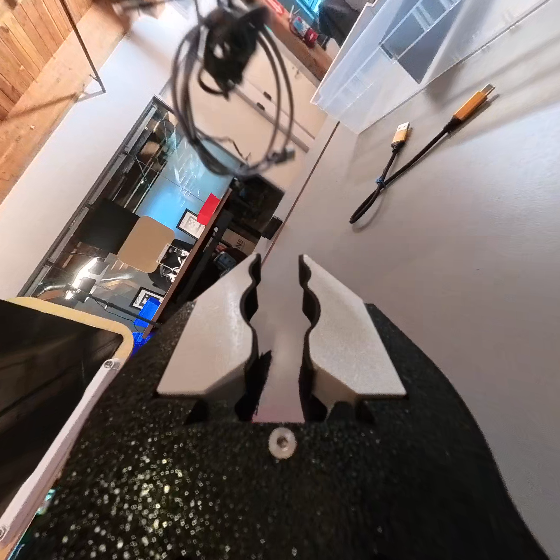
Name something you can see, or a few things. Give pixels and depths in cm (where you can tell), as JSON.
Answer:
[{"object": "white table", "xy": [469, 303], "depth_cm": 13.3}, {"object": "clear plastic bin", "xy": [379, 69]}]

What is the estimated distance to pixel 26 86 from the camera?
9.207ft

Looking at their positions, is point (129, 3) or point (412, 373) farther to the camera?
point (129, 3)

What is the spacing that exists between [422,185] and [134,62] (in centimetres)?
482.3

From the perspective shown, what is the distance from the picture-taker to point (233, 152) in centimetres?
390.5

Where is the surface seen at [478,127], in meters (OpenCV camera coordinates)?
(0.163, -0.125, 0.193)

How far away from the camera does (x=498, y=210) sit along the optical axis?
145 mm

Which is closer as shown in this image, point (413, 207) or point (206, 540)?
point (206, 540)

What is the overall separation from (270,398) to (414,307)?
17.3cm

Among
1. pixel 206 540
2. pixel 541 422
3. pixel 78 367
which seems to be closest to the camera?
pixel 206 540

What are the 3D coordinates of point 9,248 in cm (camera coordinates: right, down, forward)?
(-334.7, -38.8, 290.4)

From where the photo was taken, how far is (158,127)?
3537 mm

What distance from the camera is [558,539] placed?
76 mm

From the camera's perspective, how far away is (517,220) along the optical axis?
13.3 centimetres

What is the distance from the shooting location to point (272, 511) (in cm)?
4.1

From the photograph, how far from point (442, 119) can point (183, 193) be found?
4.018 meters

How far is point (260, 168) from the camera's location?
408.6 centimetres

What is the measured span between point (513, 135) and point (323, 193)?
11.40 inches
